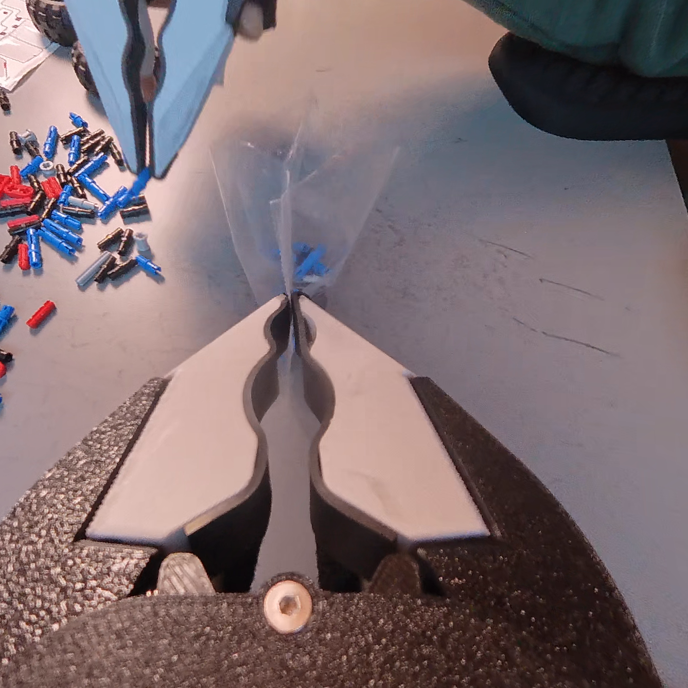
I'm wondering how far the grey table located at column 501, row 278 is from the spot at pixel column 317, row 557. I need it in inches. Answer in JSON.
=> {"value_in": 7.1}
Distance of the scattered pins located at column 20, row 214 from the lens? I need it in inches. Answer in JSON.
=> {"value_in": 8.3}
Judging by depth only, is the spot at pixel column 133, row 465 nearer to the viewer than the grey table located at column 501, row 278? Answer in JSON.
=> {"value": true}
Less than 10 inches from the camera: is that where the spot at pixel column 209, row 340 is? Answer in JSON.
=> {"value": true}
What's the distance to the spot at pixel column 404, row 250 from the camera position? I need it in inches. Answer in JSON.
=> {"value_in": 9.8}
